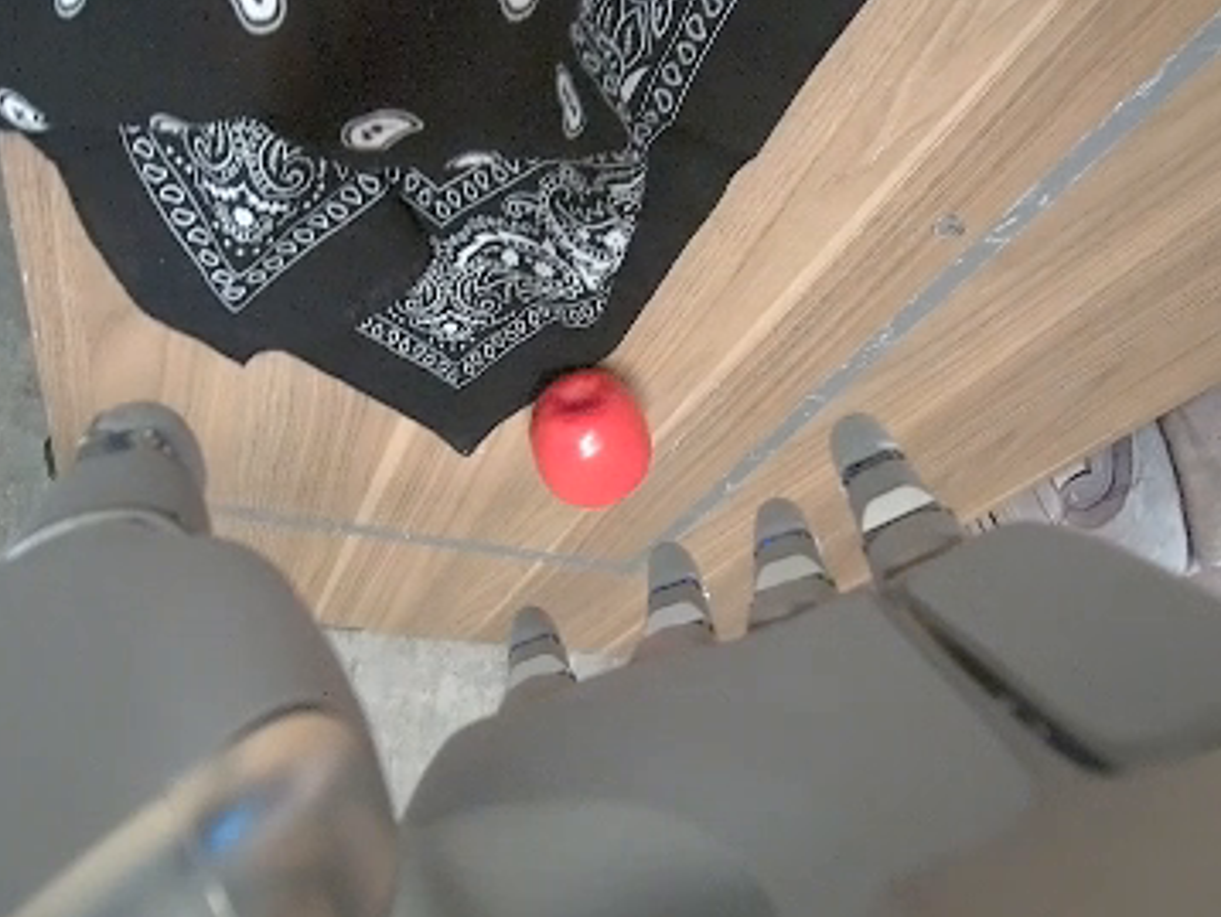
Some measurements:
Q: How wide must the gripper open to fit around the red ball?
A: Roughly 2.9 inches.
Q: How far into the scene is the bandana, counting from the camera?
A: It's 7.6 inches away.
